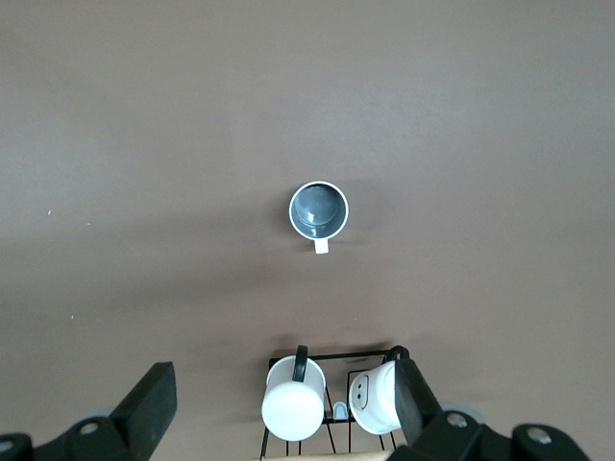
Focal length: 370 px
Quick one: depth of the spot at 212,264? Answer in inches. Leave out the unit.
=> 24.9
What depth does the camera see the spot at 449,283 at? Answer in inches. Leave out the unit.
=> 25.0
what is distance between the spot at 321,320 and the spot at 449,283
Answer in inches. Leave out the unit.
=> 9.0
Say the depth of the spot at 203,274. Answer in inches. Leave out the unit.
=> 25.0
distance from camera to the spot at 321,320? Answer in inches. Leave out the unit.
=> 25.6
